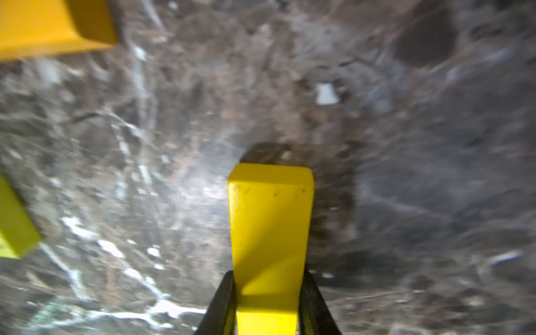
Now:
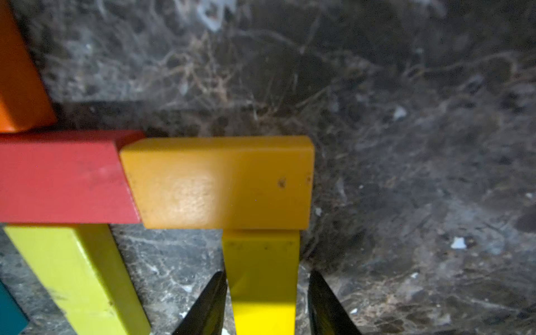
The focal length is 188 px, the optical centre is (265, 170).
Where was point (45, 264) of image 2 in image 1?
out of view
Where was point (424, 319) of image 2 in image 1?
[325, 230]
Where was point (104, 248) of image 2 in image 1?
out of view
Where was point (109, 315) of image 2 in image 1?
out of view
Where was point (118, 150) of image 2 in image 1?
out of view
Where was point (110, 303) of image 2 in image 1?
out of view
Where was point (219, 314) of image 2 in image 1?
on the gripper
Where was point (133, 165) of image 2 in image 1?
out of view
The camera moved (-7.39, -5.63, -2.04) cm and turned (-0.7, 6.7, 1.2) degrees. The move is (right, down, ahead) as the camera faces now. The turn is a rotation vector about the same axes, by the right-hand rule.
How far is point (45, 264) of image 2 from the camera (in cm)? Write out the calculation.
In image 1: out of view, so can't triangulate
Estimated depth ≈ 8.3 cm
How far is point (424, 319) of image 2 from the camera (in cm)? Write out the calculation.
In image 1: (325, 230)
Lens distortion: small, but non-square pixels can throw off triangulation
Estimated depth ≈ 10.7 cm
